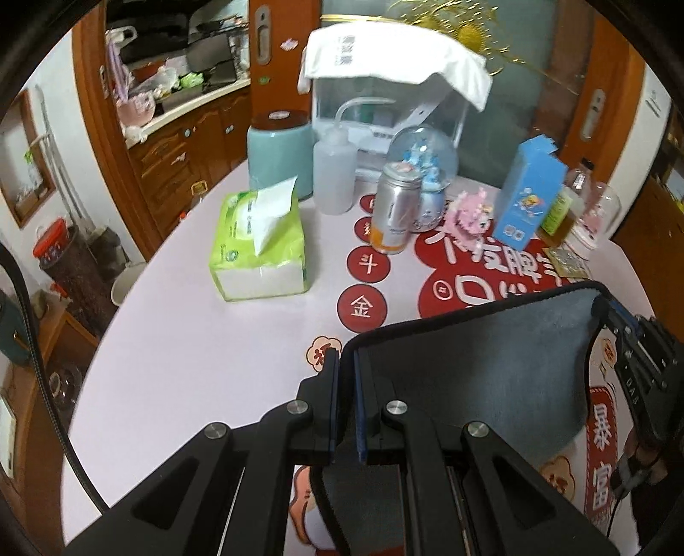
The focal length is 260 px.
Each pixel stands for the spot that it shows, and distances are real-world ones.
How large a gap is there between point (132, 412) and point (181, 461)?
0.244 m

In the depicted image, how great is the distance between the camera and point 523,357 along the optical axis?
16.3cm

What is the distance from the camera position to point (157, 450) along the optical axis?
0.567 ft

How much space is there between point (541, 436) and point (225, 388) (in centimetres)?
28.6

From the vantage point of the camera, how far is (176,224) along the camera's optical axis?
118.2cm

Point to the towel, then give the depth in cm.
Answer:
(470, 364), 16.1 cm

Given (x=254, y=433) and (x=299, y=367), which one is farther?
(x=299, y=367)

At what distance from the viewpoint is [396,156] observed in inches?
12.16

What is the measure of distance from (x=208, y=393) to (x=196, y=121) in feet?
4.951

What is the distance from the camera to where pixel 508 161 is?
50.7 cm

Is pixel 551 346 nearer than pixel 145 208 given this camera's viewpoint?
Yes

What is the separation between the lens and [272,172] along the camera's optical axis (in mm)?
345

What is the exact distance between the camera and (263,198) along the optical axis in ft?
0.900

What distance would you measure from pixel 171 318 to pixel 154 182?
110.0cm

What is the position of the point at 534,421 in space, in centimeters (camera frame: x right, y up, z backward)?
(15.0, -10.1, -14.3)

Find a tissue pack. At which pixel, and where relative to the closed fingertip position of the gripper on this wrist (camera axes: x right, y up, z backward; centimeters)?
(259, 248), offset (-7.9, 7.5, -11.6)

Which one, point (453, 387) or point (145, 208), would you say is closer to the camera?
point (453, 387)

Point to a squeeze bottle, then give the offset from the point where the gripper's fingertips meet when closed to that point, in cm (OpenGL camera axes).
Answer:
(334,171), offset (-0.9, 19.6, -20.4)

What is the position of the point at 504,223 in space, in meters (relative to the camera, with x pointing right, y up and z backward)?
(0.268, 0.108, -0.360)

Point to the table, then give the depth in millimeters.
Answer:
[171,342], 245 millimeters

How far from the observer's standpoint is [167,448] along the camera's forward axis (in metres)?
0.177

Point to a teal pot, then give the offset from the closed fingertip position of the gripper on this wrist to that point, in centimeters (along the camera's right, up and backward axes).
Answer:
(280, 154), offset (-8.3, 22.3, -19.4)
